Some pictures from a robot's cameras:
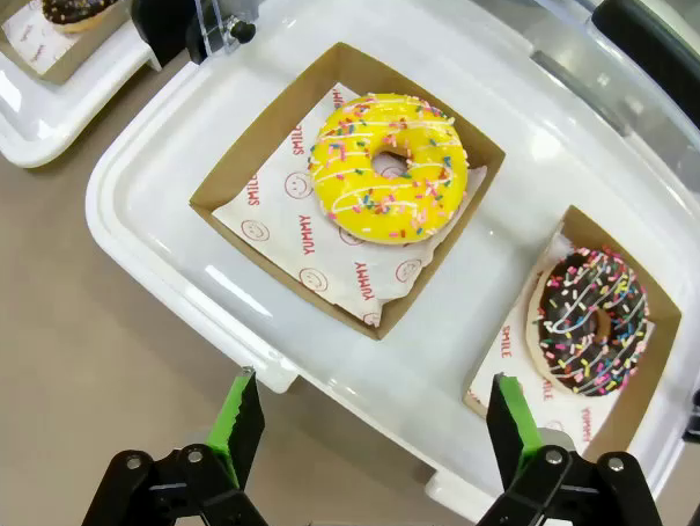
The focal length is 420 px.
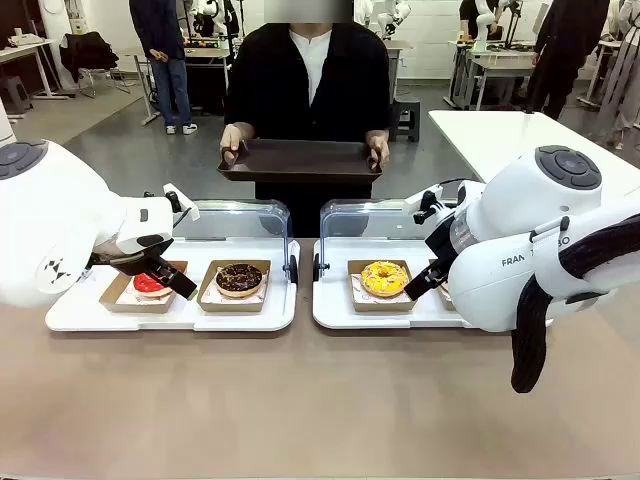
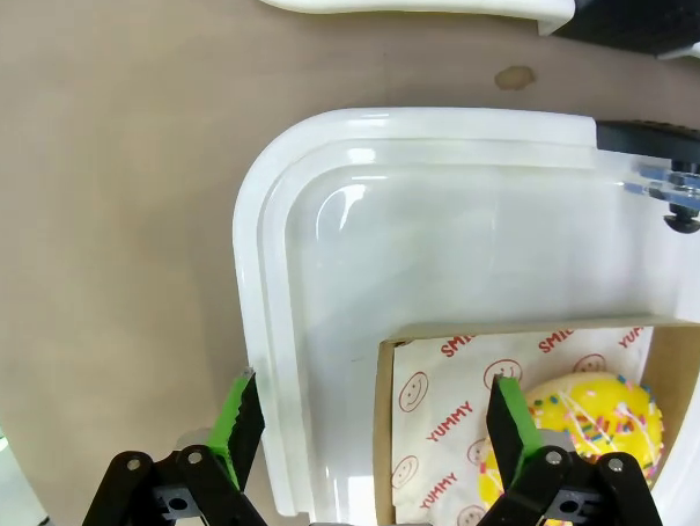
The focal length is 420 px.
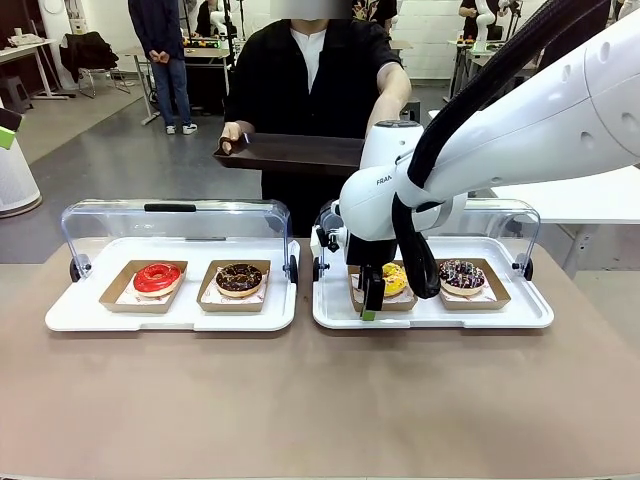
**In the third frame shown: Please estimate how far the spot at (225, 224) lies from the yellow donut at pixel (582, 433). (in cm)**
17.2 centimetres

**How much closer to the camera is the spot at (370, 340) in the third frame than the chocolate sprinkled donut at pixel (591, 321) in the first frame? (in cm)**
4.7 centimetres

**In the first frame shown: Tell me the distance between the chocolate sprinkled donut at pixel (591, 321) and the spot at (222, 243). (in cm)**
22.9 centimetres

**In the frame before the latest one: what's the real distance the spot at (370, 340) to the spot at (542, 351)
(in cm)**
7.7 centimetres

